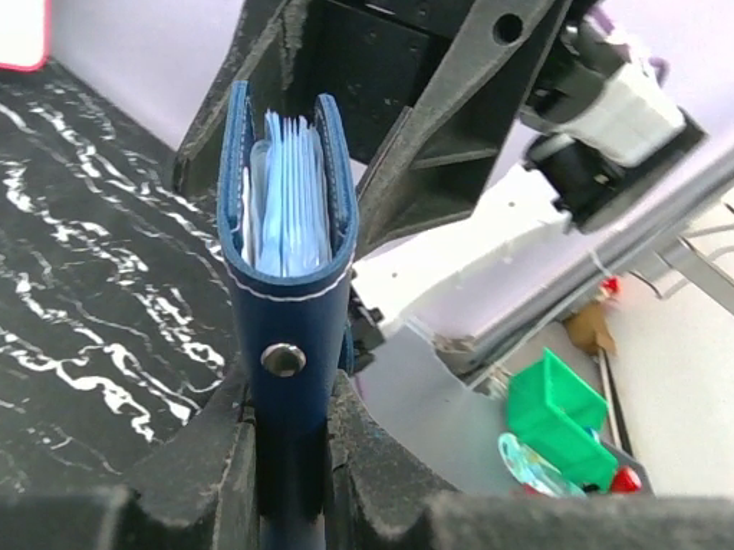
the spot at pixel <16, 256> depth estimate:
52.5 centimeters
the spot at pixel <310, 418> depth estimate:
10.9 centimeters
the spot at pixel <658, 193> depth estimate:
78.0 centimeters
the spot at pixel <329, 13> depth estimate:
19.9 centimeters
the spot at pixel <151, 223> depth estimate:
67.3 centimeters
